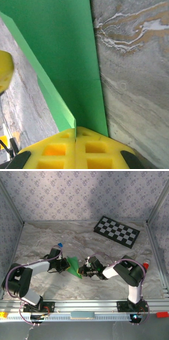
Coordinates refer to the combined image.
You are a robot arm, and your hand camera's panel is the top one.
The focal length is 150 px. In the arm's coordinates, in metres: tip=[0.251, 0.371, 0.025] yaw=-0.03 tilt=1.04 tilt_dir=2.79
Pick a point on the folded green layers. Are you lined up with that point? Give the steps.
Folded green layers: at (66, 57)
Where the gripper would land, going straight down: (85, 131)
Error right in the image ≈ 0.002 m
Error up in the image ≈ 0.049 m
Image right, in the arm's axes = (cos(yaw), sin(yaw)) = (cos(-0.03), sin(-0.03)) = (1.000, -0.030)
Image up, in the arm's axes = (-sin(yaw), cos(yaw)) = (0.030, 1.000)
Move = error right × image right + error up × image up = 0.002 × (1.000, -0.030) + 0.049 × (0.030, 1.000) = (0.003, 0.049) m
Goal = tip + move = (0.251, 0.371) + (0.003, 0.049) = (0.254, 0.420) m
Distance to move = √(0.003² + 0.049²) = 0.049 m
Lined up (within 0.02 m)? 0.049 ≥ 0.02, so no
